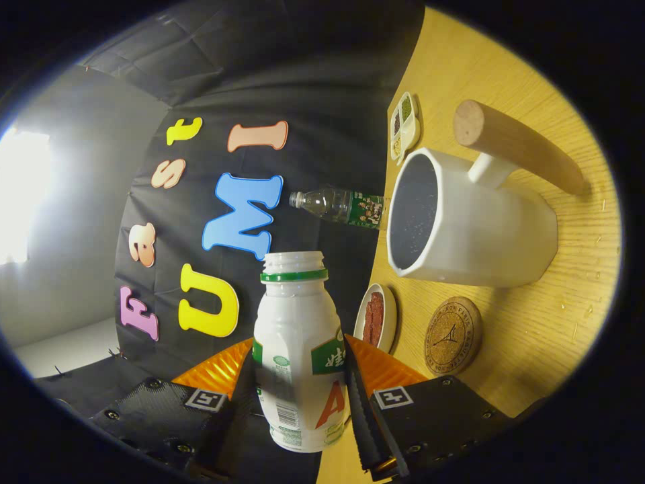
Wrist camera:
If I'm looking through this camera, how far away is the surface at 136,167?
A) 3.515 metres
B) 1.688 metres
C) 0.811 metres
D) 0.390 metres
C
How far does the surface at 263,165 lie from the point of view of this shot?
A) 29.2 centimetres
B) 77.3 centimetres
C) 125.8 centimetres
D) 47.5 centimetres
B
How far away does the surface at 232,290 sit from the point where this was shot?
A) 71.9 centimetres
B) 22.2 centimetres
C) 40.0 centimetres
A
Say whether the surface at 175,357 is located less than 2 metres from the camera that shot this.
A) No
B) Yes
B
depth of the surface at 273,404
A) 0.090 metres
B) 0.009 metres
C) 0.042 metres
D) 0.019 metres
A
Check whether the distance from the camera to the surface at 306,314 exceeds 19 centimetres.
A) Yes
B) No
B
